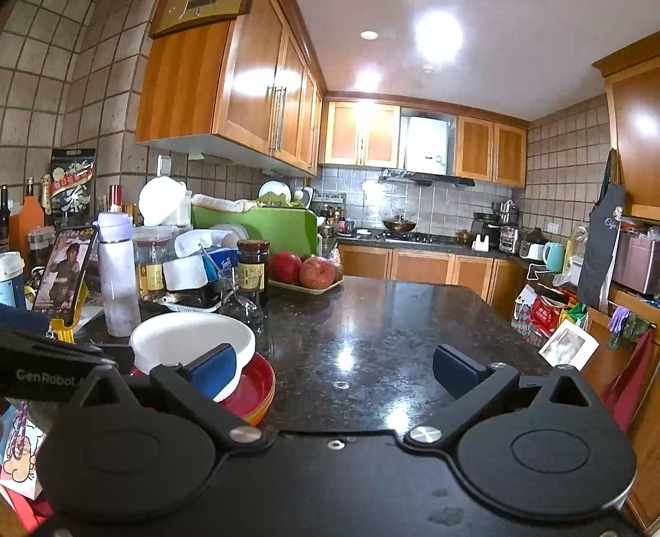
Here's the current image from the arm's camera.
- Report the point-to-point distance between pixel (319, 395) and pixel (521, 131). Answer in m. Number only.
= 3.40
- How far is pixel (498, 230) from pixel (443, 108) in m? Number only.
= 1.33
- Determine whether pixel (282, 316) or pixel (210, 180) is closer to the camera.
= pixel (282, 316)
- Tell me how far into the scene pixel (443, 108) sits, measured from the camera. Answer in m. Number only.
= 2.62
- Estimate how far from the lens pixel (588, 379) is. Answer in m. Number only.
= 1.20
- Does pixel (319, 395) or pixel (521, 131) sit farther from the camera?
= pixel (521, 131)
